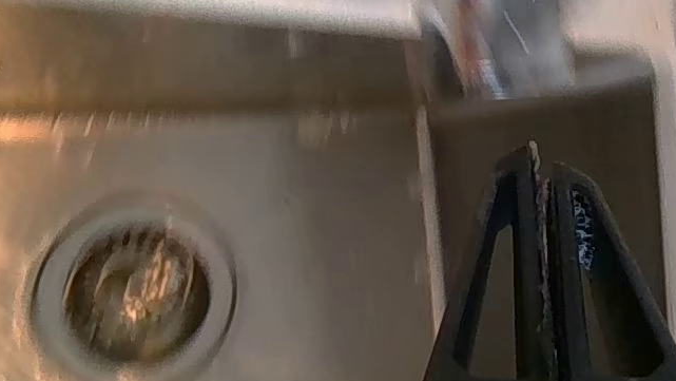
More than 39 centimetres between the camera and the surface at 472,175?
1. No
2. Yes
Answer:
2
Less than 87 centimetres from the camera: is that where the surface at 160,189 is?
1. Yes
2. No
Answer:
1
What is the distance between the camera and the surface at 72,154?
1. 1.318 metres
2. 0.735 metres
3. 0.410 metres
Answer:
3
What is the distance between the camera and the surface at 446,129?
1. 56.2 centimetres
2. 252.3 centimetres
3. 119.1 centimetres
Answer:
1
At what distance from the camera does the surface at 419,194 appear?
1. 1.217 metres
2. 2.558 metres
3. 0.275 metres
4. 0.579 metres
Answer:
4
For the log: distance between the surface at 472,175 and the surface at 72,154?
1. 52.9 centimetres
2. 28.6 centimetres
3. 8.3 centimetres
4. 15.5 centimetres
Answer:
2
